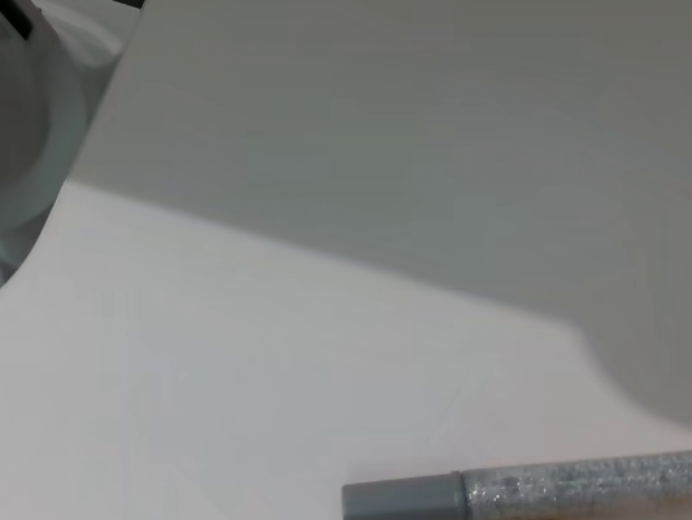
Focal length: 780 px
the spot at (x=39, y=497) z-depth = 0.22m
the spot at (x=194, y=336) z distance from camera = 0.23m
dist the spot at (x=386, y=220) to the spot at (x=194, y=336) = 0.07m
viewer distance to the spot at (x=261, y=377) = 0.22m
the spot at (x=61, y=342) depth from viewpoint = 0.23m
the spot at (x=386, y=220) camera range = 0.23m
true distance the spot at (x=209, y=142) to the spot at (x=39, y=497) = 0.11m
